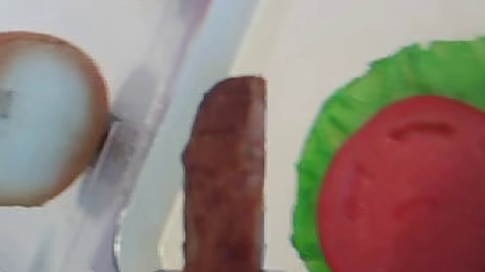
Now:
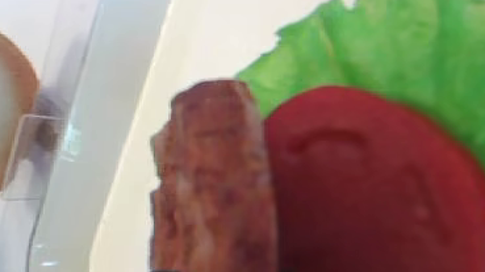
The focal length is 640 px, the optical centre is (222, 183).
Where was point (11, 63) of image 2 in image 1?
[94, 82]
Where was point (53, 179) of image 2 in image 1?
[138, 173]
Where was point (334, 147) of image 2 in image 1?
[425, 134]
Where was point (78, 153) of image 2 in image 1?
[160, 153]
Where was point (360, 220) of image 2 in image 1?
[447, 178]
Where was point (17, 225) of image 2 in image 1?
[64, 223]
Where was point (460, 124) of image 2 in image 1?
out of view
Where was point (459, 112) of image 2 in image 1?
out of view
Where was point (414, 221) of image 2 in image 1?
out of view
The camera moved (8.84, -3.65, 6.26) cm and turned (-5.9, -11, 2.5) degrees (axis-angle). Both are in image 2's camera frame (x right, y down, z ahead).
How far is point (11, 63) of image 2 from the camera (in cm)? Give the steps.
Same point in image 1: (94, 82)
Lens distortion: small
With the camera's turn undone = (94, 82) rotated by (5.9, 11, -2.5) degrees = (212, 19)
Disparity in x = 212 - 11 = 201 px
Pixels from centre = 212 - 222 = -10 px
Depth = (focal length * move right - pixels from centre * move ahead) / disparity = (640 * 8.84 - (-10) * 6.26) / 201 = (5657.6 - (-62.6)) / 201 = 5720.2 / 201 = 28.5 cm
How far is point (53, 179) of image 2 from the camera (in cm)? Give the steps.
Same point in image 1: (138, 173)
Lens distortion: small
With the camera's turn undone = (138, 173) rotated by (5.9, 11, -2.5) degrees = (260, 108)
Disparity in x = 260 - 53 = 207 px
Pixels from centre = 260 - 222 = 38 px
Depth = (focal length * move right - pixels from centre * move ahead) / disparity = (640 * 8.84 - 38 * 6.26) / 207 = (5657.6 - 237.88) / 207 = 5419.72 / 207 = 26.2 cm
